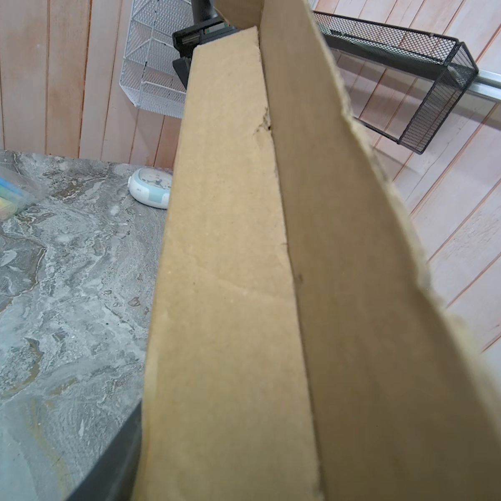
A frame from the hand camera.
Am I, at my fingertips, closer than 0.9 inches to the cardboard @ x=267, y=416?
no
